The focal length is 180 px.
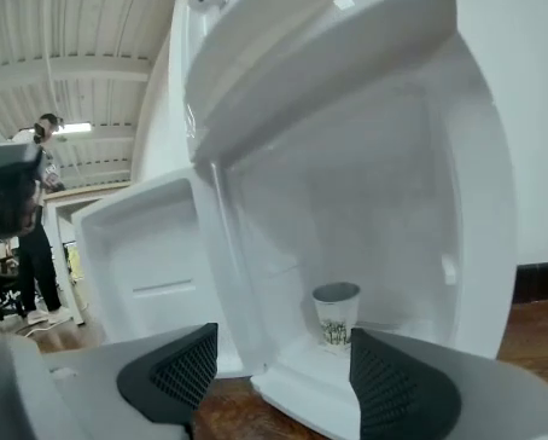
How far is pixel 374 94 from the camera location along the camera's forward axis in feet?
0.36

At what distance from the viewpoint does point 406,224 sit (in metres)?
0.24

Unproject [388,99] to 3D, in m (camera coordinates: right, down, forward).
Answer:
(0.082, -0.092, 0.110)

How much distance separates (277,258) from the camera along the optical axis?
0.30 meters

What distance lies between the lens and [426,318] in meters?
0.22

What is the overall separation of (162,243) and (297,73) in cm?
31.1

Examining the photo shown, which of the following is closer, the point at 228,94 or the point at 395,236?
the point at 228,94

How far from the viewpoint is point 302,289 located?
12.49 inches

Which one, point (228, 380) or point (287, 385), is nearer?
point (287, 385)

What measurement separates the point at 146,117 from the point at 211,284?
3.23 metres

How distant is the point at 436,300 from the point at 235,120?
376mm

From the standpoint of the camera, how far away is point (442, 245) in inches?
8.14

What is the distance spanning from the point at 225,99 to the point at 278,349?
1.189ft

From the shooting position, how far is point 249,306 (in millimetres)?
257

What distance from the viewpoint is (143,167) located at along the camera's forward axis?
265.6cm

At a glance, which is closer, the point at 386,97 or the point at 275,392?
the point at 386,97

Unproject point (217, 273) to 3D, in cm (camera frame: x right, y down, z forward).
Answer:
(-8.3, 7.8, 25.6)

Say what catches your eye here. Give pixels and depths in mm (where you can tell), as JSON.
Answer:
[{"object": "door", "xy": [143, 250], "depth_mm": 294}, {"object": "paper cup", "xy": [336, 313]}]
